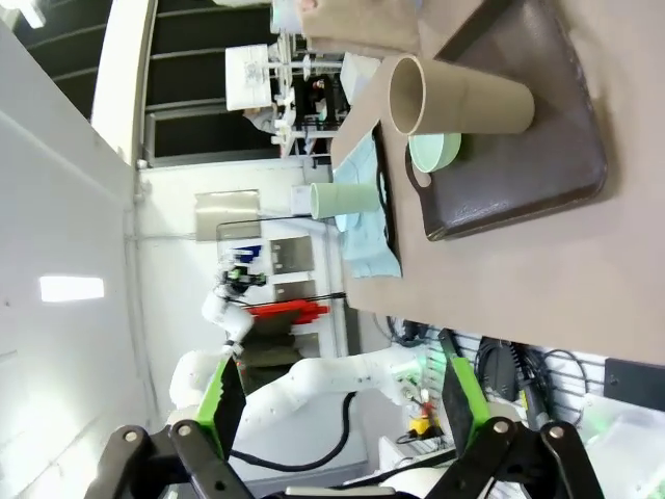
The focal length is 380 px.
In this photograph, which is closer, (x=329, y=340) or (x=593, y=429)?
(x=593, y=429)

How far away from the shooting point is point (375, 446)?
393.1 cm

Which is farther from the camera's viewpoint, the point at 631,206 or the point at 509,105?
the point at 509,105

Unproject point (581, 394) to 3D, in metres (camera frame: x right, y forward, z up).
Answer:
(0.400, 0.501, -0.224)

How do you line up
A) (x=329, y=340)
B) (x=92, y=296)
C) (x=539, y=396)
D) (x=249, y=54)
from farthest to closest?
(x=329, y=340) > (x=249, y=54) > (x=92, y=296) > (x=539, y=396)

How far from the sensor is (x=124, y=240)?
3671 millimetres

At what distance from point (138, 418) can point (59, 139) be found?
9.471ft

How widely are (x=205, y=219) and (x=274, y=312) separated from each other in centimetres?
136.5

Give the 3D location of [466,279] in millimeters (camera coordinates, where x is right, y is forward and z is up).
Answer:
(207, 586, -33)

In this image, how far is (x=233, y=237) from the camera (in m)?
4.334

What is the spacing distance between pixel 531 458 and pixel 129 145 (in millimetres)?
4506

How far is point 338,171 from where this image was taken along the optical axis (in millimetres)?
1159

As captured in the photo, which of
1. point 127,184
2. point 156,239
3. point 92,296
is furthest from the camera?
point 156,239

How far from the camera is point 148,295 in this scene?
404.2 centimetres

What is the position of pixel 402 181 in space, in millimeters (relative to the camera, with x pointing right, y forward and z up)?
(137, 777, 162)

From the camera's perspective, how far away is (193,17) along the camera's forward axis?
4.096 m

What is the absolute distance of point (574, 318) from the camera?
36.7cm

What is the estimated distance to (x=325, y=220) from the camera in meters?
4.658

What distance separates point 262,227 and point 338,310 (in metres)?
1.370

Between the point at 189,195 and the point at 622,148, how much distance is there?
4475 millimetres

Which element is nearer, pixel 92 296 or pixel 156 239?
pixel 92 296

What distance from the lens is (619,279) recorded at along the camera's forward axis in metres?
0.301

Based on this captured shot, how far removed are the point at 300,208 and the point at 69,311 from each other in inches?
110.89
